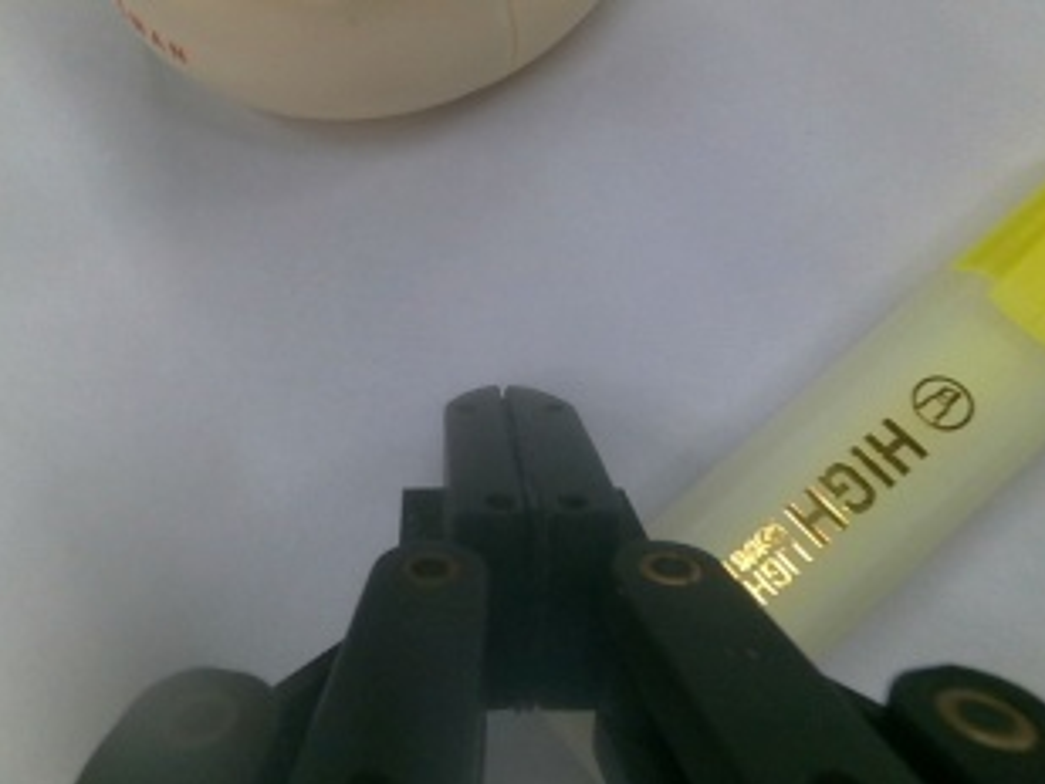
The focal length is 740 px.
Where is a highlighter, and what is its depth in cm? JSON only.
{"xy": [884, 454], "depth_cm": 10.0}
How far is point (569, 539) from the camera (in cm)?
7.4
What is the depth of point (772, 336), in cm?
11.2
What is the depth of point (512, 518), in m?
0.07
